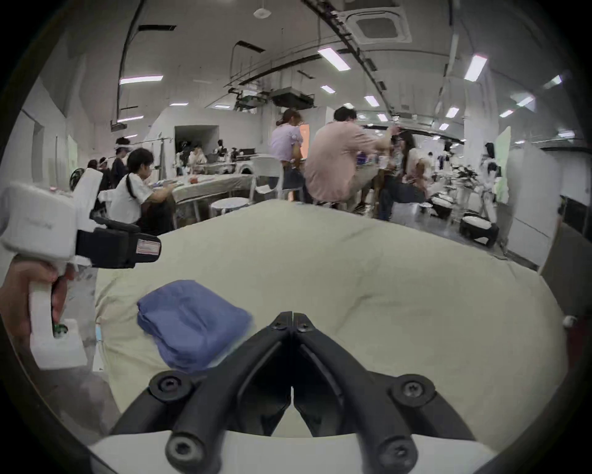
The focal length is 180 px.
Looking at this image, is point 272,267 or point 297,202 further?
point 297,202

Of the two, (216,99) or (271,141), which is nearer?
(271,141)

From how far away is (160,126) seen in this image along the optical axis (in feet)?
12.92

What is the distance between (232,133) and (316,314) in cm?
751.8

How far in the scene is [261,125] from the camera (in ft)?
21.73

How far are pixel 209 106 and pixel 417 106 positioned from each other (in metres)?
8.46

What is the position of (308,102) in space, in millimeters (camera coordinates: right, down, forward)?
(486, -5258, 5571)

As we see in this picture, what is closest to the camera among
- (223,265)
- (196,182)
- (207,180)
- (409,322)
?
(409,322)

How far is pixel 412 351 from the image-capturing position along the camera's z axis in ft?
0.76

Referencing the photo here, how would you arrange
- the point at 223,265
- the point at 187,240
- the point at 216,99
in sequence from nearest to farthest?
the point at 223,265, the point at 187,240, the point at 216,99

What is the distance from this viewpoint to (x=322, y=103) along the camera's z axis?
6194 millimetres

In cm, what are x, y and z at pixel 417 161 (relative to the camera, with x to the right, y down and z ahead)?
(115.0, -72.0, 131.3)

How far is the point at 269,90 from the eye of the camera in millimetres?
5539

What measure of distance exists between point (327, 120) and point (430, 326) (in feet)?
23.74

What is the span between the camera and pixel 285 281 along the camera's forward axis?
43.2cm

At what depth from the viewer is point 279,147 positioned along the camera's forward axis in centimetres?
151.0

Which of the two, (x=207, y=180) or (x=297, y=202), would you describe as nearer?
(x=297, y=202)

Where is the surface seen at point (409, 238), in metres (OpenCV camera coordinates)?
(0.507, 0.003, 0.682)

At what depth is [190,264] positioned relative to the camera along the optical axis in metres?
0.48

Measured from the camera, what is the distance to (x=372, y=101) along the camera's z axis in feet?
17.19

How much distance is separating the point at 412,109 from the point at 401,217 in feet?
22.98

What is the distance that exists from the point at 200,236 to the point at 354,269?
609mm

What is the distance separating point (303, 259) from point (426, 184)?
1.67 meters
